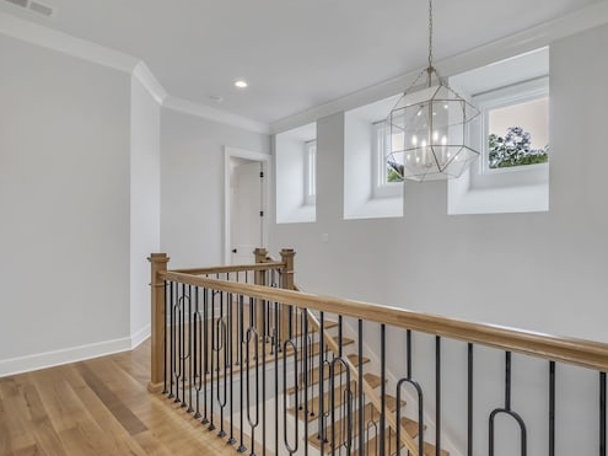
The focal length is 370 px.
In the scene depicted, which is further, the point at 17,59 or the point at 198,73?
the point at 198,73

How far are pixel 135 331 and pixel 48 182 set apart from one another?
5.10ft

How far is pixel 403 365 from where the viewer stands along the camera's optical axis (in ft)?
13.3

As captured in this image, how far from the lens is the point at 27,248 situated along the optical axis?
2990 mm

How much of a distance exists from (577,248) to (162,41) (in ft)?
12.1

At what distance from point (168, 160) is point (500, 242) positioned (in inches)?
144

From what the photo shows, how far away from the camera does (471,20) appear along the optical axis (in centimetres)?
286

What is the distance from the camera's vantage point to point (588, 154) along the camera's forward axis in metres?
2.70

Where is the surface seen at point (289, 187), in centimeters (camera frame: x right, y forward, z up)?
(-22, 554, 60)

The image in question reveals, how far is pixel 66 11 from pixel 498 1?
3.10 m

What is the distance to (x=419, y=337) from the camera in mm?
3705

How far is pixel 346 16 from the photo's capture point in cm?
282

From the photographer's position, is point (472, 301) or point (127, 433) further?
point (472, 301)

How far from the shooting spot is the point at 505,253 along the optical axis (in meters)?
3.13

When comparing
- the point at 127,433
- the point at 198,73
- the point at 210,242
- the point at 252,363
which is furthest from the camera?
the point at 210,242

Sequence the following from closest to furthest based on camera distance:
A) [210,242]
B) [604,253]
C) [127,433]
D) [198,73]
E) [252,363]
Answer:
[127,433] < [604,253] < [252,363] < [198,73] < [210,242]

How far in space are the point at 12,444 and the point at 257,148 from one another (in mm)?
4264

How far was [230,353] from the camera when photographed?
2149mm

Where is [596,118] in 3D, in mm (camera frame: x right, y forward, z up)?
(2091, 2662, 779)

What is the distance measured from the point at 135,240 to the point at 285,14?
2.44m

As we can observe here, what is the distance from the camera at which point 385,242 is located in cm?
403

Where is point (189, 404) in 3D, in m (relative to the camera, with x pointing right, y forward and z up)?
(-0.74, 2.39, -1.15)

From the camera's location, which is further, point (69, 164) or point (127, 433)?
point (69, 164)
